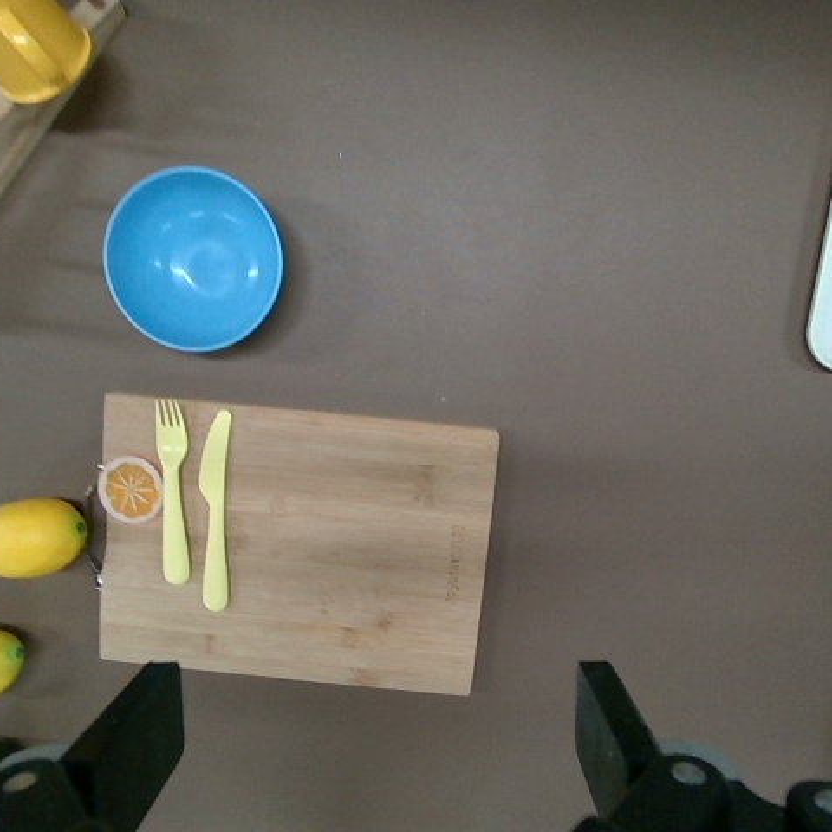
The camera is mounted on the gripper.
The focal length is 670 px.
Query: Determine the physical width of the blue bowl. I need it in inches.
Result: 5.2 inches
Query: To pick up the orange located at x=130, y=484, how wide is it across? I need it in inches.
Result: 2.2 inches
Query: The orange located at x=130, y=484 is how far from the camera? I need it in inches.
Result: 22.1 inches
